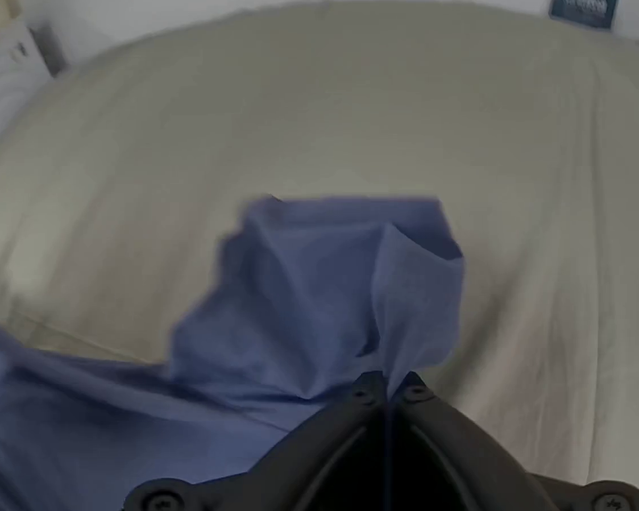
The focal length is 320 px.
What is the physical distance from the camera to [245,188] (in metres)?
0.266

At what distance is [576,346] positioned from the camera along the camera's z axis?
0.461 ft

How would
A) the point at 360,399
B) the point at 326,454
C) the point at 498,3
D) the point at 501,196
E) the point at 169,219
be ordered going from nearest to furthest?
1. the point at 326,454
2. the point at 360,399
3. the point at 501,196
4. the point at 169,219
5. the point at 498,3

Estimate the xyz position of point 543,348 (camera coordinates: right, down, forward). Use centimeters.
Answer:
(12.4, 5.5, 14.7)

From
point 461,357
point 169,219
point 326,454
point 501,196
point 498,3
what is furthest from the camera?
point 498,3

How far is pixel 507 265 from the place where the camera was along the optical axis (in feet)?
0.585

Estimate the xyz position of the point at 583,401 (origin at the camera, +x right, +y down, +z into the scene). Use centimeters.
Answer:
(13.9, 8.5, 12.4)

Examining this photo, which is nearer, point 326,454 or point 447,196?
point 326,454

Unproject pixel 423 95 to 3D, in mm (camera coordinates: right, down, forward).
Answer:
(102, -166, 293)

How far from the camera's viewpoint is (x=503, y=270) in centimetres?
17.7

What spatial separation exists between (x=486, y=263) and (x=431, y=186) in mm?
74

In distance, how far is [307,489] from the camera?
0.057m

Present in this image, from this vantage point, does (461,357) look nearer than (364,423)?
No

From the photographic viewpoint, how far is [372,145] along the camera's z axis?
0.262 m

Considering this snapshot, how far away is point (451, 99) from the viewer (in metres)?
0.281

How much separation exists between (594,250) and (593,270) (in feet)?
0.056

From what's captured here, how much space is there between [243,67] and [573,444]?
544mm

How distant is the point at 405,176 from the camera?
0.774 ft

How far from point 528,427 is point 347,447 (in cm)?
12.4

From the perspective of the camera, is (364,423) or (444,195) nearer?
(364,423)

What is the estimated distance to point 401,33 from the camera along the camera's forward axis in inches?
16.08

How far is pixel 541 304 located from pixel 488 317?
0.119 feet

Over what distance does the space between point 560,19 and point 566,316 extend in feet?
2.666
